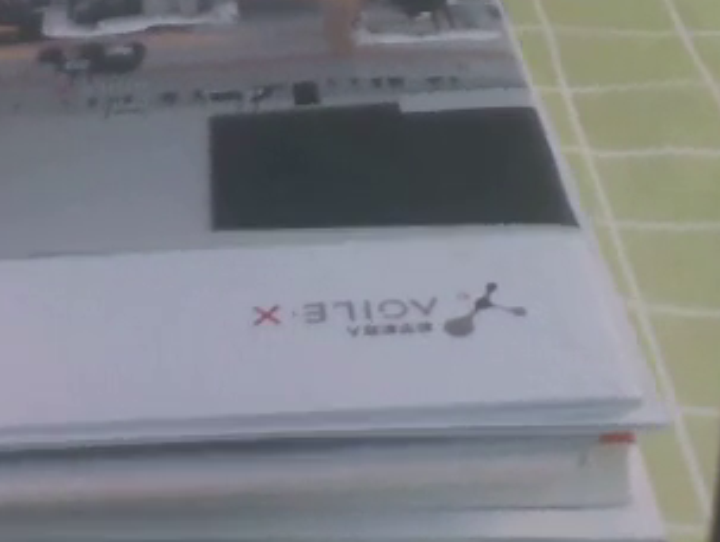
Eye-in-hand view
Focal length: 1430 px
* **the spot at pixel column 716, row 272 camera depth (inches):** 15.7
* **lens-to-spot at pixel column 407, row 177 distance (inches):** 12.5
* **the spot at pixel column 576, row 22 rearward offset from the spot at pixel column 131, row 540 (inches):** 9.4
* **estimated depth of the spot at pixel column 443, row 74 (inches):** 14.0
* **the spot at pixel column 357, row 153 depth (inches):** 12.9
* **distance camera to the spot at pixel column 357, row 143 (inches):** 13.0
